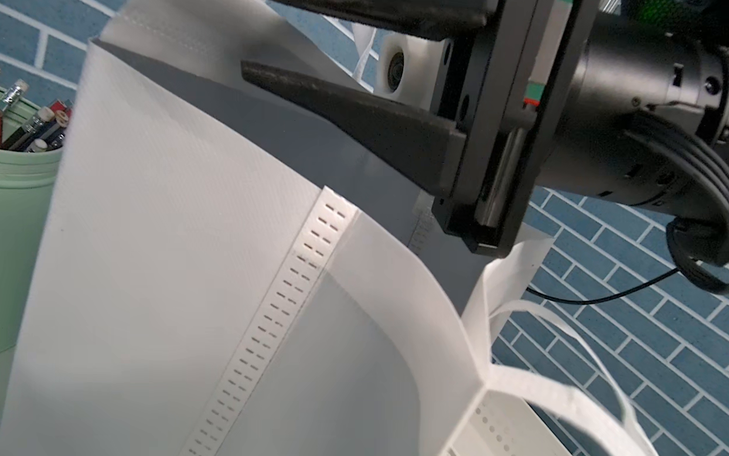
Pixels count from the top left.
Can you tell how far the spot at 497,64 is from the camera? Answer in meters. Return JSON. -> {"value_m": 0.106}
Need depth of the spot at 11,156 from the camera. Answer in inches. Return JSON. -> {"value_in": 9.8}
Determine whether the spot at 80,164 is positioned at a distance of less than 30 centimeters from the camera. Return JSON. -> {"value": true}
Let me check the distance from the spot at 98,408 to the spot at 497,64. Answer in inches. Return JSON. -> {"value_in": 6.6}
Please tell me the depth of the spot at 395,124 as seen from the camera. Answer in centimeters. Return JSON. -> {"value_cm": 11.0}
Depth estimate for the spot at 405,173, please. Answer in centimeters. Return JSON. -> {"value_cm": 11.5}
